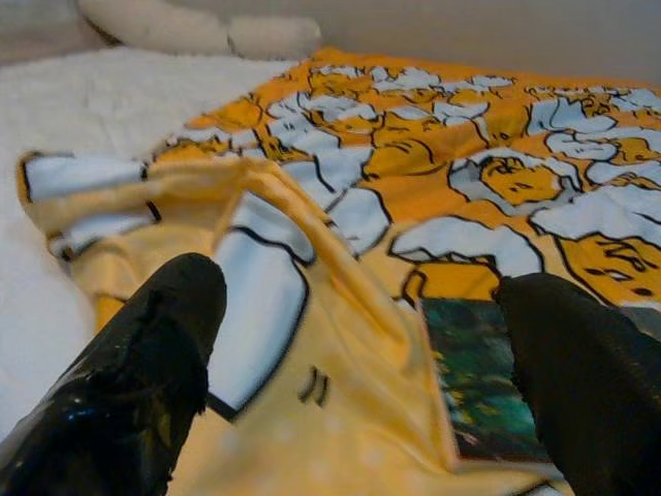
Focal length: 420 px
From the camera's point of view, is the book at column 475, row 383 or the surface at column 201, row 62 farther away?
The surface at column 201, row 62 is further.
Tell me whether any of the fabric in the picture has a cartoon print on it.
Yes, it does.
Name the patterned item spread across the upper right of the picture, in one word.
Blanket
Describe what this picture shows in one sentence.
Two dark gripper fingers reach over an orange, yellow and white cartoon-print blanket on a white surface, with a flat, dark green rectangular item lying near the right finger.
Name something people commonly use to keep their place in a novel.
A bookmark
How far is it from the surface at column 348, row 428 over to the book at column 475, row 383?
About 9.4 cm.
